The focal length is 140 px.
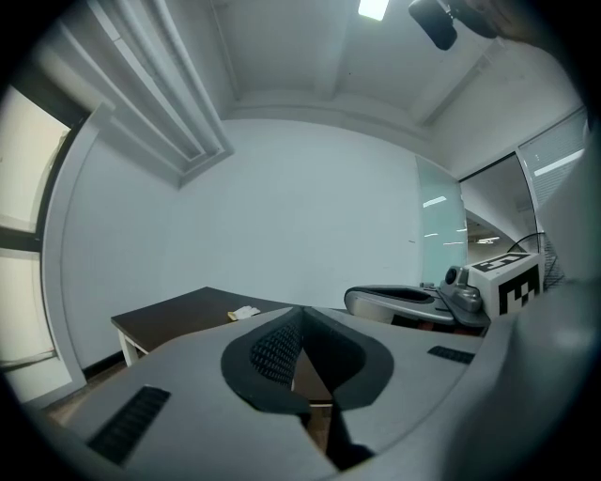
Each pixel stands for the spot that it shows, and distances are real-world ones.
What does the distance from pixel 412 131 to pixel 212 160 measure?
9.956ft

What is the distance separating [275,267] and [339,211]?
29.87 inches

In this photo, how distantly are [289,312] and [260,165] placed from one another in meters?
1.48

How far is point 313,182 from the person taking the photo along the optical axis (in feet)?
4.23

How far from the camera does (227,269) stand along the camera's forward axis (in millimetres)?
1165

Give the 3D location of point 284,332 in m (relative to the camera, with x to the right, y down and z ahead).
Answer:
(-0.011, 0.059, 0.080)

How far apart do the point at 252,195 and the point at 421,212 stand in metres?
1.84

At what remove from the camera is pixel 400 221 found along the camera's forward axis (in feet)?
4.27

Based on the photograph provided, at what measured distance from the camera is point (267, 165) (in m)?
1.29

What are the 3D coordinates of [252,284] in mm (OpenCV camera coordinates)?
(-432, 384, 1159)

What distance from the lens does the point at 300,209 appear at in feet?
4.11

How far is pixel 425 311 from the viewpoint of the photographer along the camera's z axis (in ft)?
0.28

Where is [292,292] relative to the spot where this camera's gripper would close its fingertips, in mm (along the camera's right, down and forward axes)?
(-90, 399, 1059)

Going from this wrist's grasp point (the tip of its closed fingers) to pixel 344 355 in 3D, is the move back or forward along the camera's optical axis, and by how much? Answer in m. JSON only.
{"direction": "back", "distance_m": 0.049}

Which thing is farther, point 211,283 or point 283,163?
point 283,163

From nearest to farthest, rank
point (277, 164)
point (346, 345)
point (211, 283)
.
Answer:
point (346, 345) < point (211, 283) < point (277, 164)

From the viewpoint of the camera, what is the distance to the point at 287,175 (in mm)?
1286

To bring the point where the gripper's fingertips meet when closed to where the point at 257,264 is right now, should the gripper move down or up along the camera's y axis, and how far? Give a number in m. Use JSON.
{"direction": "down", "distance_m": 0.159}

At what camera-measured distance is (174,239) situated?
3.825ft

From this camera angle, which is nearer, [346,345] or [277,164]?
[346,345]

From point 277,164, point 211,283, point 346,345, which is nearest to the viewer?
point 346,345

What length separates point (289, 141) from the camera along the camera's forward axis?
1.33 metres

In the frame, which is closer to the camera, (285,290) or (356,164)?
(285,290)

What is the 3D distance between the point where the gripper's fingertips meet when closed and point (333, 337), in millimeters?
42

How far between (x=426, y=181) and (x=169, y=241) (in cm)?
306.9

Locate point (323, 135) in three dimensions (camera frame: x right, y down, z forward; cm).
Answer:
(23.8, -116.2, 136.5)

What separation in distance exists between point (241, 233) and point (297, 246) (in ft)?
1.67
